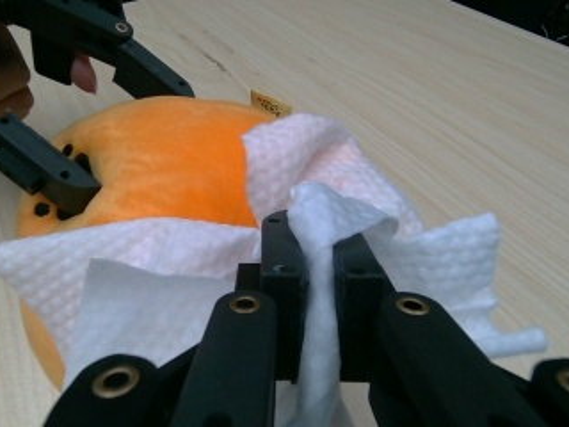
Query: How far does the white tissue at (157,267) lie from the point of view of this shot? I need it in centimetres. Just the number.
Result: 9.6
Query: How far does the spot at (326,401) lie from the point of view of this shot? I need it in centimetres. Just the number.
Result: 7.6
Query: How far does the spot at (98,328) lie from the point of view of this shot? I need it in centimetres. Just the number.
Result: 8.6
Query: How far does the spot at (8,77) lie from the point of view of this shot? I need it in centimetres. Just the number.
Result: 17.6
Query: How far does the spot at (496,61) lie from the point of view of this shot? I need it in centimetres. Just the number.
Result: 38.8
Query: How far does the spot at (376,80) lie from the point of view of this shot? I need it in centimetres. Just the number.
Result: 34.8
